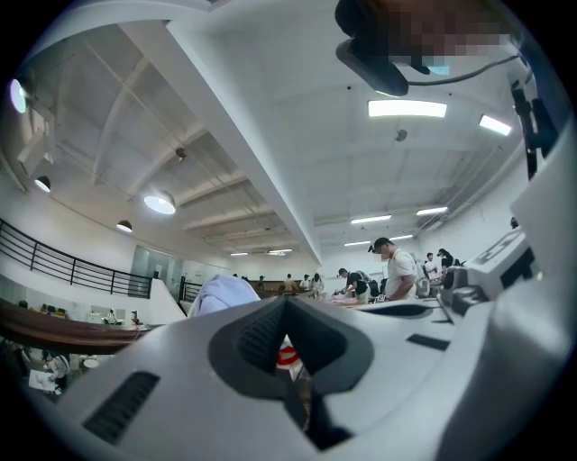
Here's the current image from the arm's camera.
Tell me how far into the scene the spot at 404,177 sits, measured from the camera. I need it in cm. That's 315.7 centimeters.
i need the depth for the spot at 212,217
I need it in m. The camera is 4.862 meters from the spot at 212,217.
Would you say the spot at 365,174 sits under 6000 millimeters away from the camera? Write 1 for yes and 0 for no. 1
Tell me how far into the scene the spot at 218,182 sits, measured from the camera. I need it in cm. Depth: 333.5 centimeters.
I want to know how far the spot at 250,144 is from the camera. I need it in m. About 0.945 meters from the camera.
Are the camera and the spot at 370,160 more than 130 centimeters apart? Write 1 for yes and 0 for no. 1
